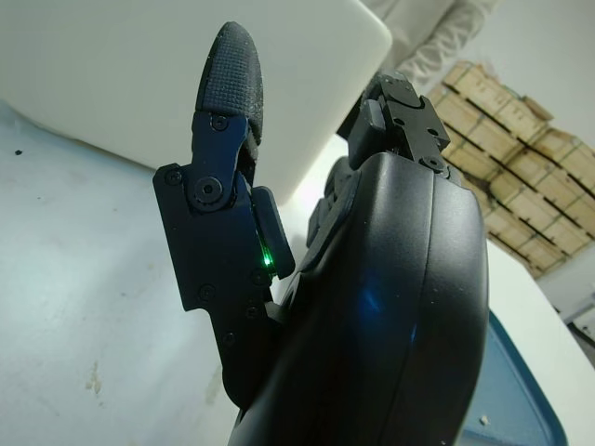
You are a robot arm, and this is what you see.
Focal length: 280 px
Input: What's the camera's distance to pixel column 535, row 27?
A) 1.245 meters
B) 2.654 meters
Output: B
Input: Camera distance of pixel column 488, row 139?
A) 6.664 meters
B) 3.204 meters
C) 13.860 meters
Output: B
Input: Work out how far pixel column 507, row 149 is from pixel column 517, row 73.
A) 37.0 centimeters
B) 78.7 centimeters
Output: B
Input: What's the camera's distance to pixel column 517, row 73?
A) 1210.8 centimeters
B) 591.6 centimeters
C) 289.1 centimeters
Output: C
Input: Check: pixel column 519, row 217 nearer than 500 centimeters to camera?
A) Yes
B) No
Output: A
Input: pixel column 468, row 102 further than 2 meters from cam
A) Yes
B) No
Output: A
